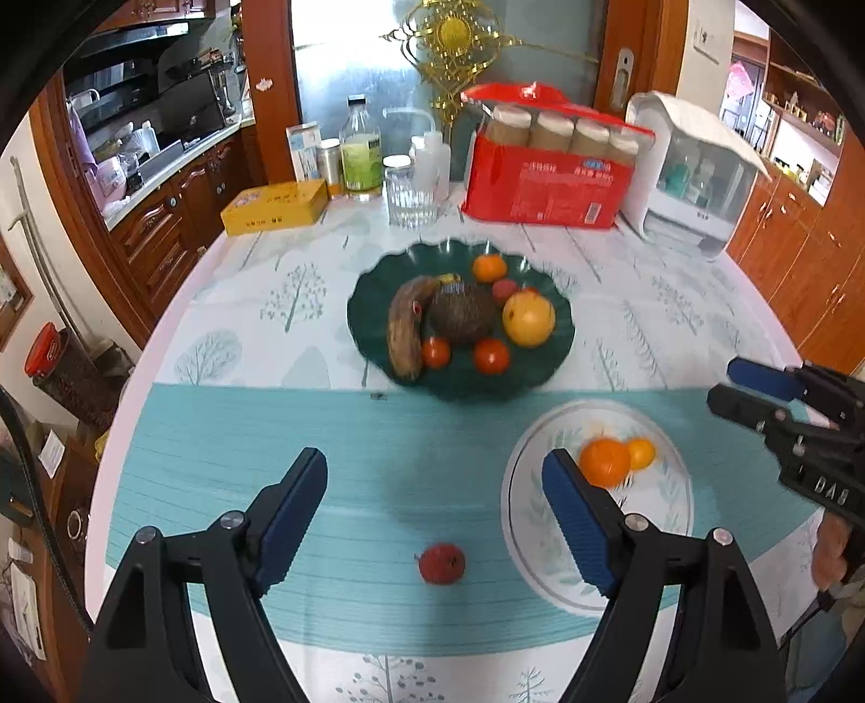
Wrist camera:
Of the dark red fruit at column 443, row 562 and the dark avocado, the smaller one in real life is the dark red fruit.
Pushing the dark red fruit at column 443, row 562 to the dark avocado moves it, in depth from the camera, farther
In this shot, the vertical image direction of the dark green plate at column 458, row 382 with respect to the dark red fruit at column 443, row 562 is up.
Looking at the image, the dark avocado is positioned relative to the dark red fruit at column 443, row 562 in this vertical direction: up.
